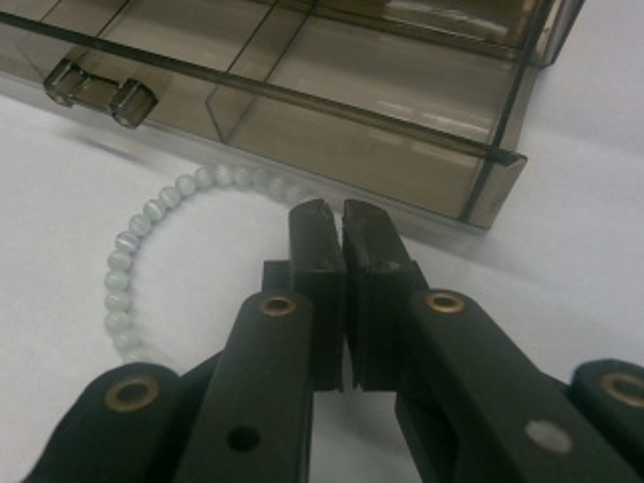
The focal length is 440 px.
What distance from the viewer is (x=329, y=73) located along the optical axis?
5.71 inches

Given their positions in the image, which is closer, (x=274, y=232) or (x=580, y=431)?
(x=580, y=431)

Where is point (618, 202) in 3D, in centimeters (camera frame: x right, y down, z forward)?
(7.9, -1.0, 11.9)

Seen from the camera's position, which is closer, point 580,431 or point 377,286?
point 580,431

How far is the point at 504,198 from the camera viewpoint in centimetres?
10.3

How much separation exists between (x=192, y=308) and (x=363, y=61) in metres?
0.098

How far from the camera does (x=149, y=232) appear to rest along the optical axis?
0.121 m

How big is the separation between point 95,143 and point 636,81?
0.171m

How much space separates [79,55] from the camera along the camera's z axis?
0.119 meters

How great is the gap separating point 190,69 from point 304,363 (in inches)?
3.13

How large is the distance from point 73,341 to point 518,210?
12.0 centimetres

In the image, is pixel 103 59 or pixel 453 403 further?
pixel 103 59

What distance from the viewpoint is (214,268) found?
4.51 inches

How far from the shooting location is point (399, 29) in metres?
0.150

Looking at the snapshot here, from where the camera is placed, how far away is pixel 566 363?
0.100 meters

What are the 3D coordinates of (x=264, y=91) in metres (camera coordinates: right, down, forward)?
(-0.013, -0.035, 0.100)

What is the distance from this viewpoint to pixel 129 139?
0.137 meters
